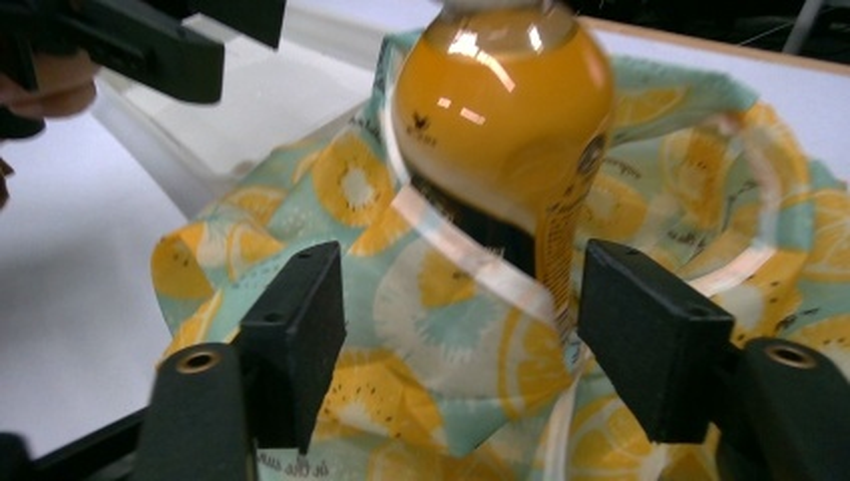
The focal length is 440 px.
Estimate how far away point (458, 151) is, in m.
0.102
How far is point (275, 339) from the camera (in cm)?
6.6
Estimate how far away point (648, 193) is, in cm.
21.3
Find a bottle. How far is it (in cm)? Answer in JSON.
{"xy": [502, 111], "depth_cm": 9.6}
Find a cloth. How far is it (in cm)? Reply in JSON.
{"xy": [442, 301], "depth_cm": 12.8}
